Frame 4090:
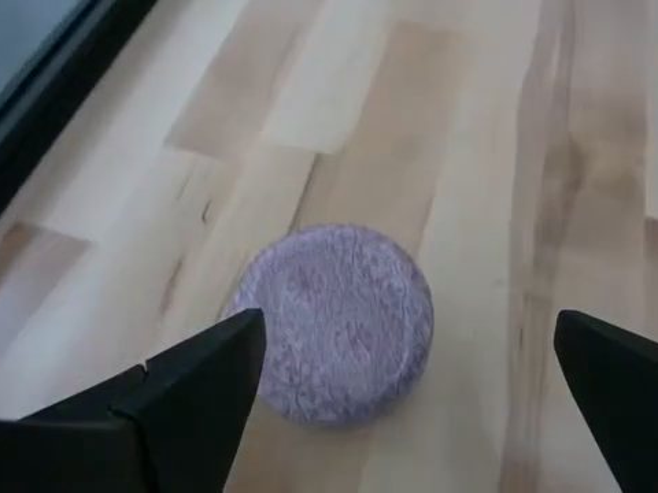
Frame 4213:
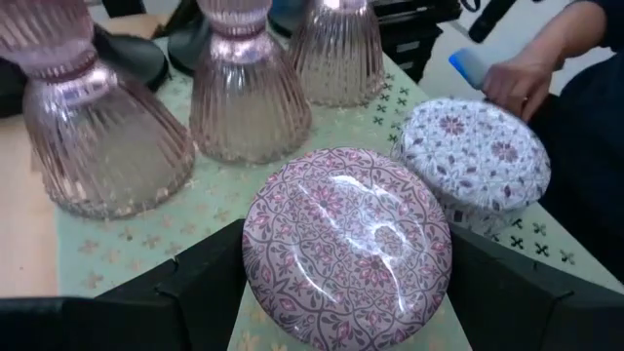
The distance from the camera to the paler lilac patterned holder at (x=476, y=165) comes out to 11.9 cm.
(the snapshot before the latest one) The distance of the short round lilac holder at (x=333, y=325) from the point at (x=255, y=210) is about 8.5 cm.
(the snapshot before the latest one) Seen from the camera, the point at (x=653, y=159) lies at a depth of 18.4 cm.
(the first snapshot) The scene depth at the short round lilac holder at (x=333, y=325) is 12.5 cm.
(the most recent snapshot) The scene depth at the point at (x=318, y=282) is 8.1 cm.
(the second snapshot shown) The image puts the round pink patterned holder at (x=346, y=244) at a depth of 8.6 cm.
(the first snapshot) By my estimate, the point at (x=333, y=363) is 12.0 cm from the camera.
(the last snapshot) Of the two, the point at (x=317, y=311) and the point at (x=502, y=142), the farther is the point at (x=502, y=142).
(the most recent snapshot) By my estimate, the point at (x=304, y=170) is 9.8 cm from the camera.
